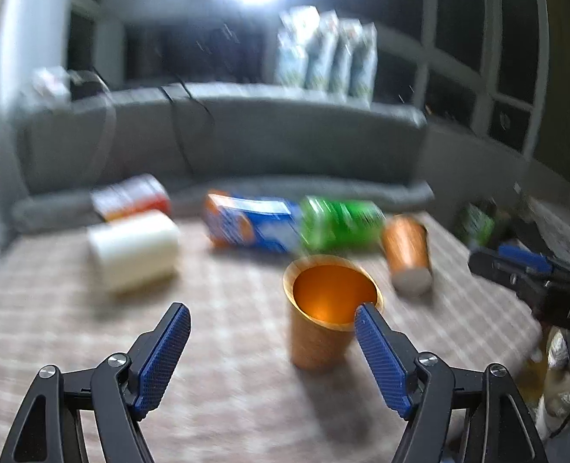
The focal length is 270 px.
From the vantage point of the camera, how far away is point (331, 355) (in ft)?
0.638

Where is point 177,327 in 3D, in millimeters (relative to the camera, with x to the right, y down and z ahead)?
(-43, 39, 96)

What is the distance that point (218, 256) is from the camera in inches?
13.24

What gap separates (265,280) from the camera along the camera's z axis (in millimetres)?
311

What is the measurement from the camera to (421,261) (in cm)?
28.8

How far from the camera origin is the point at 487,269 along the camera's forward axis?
0.127 m

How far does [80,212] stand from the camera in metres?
0.329

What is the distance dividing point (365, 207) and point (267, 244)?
15.5 cm

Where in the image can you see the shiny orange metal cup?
(327,316)

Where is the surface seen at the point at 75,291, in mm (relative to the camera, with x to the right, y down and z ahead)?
(-245, 71, 235)

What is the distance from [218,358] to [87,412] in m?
0.133

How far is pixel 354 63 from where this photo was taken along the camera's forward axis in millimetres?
568

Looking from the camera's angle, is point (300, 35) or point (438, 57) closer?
point (300, 35)

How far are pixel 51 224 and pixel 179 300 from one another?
0.935ft

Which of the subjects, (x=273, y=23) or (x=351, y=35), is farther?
(x=273, y=23)

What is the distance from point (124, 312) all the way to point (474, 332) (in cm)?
41.0

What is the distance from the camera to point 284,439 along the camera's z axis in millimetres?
156

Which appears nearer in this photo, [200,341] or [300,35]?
[200,341]
